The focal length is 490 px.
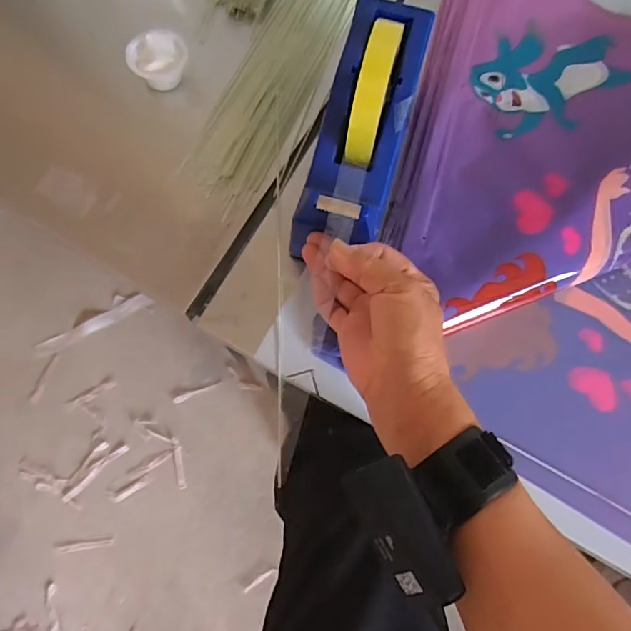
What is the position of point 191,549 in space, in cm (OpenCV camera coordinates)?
(-19.7, 36.9, 77.6)

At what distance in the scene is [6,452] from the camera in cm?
79.3

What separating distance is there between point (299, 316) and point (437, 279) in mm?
121

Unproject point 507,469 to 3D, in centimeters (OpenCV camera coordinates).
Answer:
(10.0, 8.1, 25.9)

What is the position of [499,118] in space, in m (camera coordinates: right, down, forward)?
(0.171, -0.183, 0.451)

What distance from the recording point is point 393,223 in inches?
16.21

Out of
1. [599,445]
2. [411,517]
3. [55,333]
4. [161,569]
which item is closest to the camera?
[411,517]

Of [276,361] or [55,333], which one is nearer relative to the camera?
[276,361]

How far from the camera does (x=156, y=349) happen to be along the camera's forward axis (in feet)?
2.839

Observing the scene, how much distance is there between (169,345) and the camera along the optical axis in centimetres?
86.7

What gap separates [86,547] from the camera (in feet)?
2.489

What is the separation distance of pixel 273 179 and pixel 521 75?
0.868ft

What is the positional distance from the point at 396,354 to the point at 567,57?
0.390 meters

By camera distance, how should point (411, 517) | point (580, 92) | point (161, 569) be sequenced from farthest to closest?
point (161, 569) → point (580, 92) → point (411, 517)

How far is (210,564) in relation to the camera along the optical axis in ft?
2.525

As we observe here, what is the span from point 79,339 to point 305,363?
595 millimetres

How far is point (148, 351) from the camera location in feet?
2.836

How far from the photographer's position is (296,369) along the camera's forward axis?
1.358 feet

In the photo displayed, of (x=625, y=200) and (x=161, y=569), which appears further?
(x=161, y=569)

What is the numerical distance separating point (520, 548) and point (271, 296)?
263 mm

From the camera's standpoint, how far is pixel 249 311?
0.419 metres

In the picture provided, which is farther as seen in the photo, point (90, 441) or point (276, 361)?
point (90, 441)

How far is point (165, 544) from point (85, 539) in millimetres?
123
